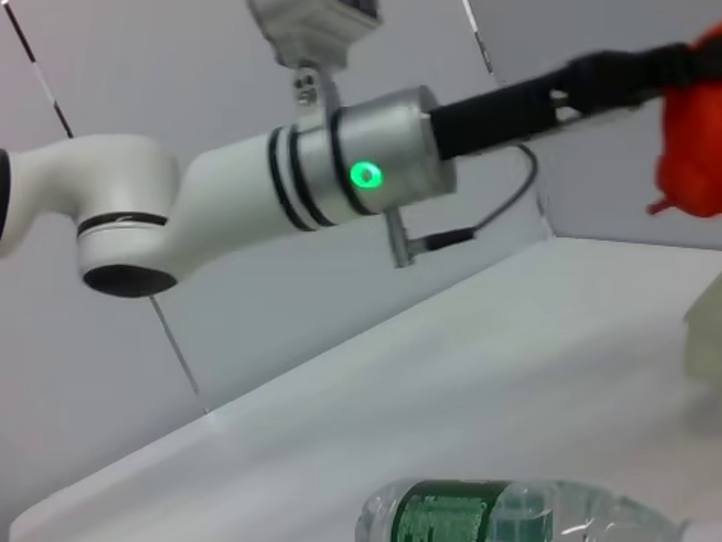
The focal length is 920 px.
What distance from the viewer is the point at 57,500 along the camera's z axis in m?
0.82

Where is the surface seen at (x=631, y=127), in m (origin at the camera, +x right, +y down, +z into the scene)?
(0.228, -0.121, 0.780)

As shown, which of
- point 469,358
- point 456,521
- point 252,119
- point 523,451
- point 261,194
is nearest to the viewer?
point 456,521

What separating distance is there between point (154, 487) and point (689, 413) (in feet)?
1.41

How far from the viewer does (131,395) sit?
86.7 cm

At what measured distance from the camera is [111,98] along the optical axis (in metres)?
0.83

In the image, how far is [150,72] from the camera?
0.84 metres

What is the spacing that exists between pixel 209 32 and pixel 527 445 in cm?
49.4

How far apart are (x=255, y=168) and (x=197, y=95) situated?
407 mm

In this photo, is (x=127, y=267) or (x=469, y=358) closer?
(x=127, y=267)

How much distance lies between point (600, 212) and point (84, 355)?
501mm

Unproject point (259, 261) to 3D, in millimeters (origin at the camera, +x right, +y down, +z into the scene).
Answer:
(-98, -10, 893)

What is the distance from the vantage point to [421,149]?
443 mm

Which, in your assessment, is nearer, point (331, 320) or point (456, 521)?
point (456, 521)

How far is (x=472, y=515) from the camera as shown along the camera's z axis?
1.318 feet

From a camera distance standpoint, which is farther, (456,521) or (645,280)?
(645,280)

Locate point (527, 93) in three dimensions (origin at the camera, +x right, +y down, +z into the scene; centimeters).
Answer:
(7.7, -8.2, 42.5)

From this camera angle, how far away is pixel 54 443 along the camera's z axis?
0.85 m

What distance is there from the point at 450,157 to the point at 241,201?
0.363 feet

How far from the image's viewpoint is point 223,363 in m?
0.89

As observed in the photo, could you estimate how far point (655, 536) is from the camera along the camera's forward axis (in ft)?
1.18

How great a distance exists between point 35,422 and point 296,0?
547 millimetres

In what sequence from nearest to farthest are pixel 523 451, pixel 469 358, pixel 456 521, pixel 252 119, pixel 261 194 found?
1. pixel 456 521
2. pixel 261 194
3. pixel 523 451
4. pixel 469 358
5. pixel 252 119
